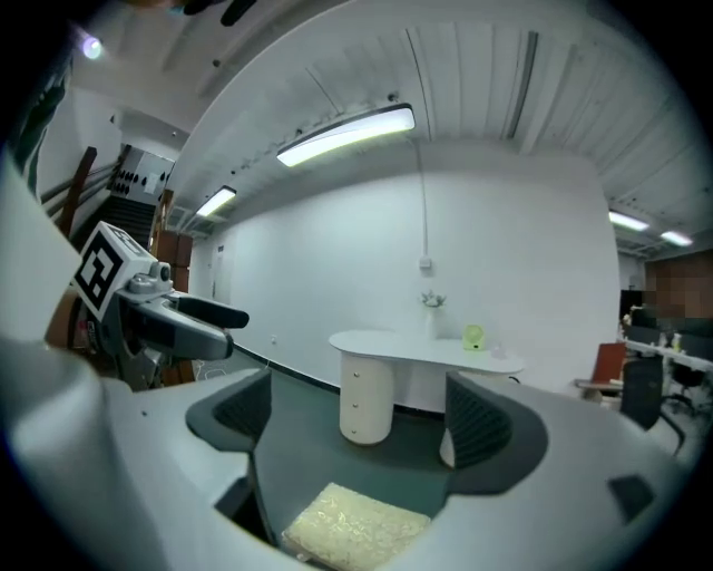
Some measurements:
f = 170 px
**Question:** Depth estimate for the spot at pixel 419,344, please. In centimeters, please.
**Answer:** 109 centimeters

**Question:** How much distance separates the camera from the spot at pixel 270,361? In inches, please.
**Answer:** 83 inches

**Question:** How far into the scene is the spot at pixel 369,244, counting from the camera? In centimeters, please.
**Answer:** 158 centimeters

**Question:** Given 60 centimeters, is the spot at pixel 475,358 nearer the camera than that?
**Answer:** no

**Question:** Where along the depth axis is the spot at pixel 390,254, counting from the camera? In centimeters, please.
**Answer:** 148 centimeters

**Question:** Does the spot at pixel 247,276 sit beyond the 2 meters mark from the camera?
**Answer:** yes

